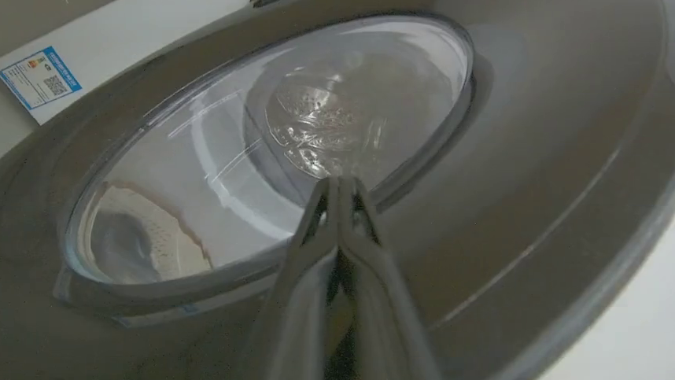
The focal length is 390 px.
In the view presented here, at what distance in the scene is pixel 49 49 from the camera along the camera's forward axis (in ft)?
1.758

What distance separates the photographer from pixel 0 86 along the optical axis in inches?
21.95

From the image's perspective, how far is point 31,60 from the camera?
550 mm

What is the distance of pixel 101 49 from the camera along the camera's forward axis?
52.5 cm

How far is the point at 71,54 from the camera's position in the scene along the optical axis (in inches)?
21.07

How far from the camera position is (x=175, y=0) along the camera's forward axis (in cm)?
47.1
